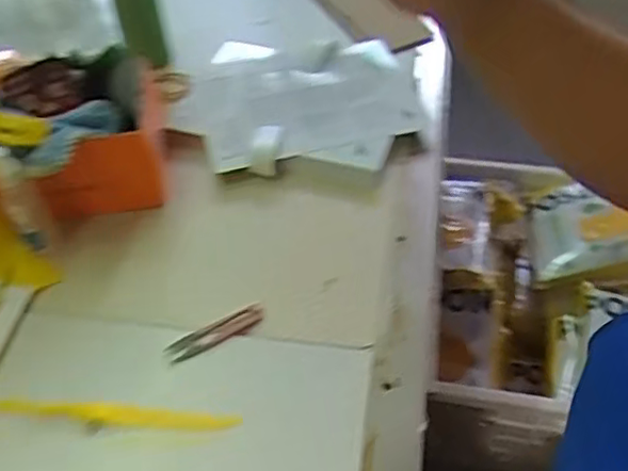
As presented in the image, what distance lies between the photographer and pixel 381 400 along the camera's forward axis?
0.634 metres

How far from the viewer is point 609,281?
139.6cm

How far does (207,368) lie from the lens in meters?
0.659

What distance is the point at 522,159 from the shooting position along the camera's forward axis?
1602 millimetres

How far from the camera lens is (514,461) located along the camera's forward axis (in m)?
1.369

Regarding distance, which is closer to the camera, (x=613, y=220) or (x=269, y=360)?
(x=269, y=360)

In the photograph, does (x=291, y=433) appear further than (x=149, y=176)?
No

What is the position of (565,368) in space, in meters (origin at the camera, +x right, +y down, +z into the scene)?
(0.504, 0.266, 1.337)

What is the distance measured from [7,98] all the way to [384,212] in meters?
0.470

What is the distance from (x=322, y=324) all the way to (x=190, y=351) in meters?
0.138

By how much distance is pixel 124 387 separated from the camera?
643mm

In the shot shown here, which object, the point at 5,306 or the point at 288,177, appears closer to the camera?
the point at 5,306

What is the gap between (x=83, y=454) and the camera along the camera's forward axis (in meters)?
0.602

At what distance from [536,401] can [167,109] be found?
0.798 m

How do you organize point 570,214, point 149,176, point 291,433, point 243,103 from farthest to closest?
point 570,214
point 243,103
point 149,176
point 291,433

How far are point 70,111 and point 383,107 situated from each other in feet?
1.410

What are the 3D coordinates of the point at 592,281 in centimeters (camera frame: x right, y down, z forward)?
(57.8, 9.6, 138.6)

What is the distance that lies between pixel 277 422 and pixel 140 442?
126 millimetres

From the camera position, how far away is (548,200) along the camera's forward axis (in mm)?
1527

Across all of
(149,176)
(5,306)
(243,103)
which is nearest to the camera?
(5,306)

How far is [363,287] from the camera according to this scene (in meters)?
0.734

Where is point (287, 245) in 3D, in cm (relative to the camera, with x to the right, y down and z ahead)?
(-3.1, 1.2, 76.9)

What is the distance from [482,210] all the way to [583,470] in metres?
1.138
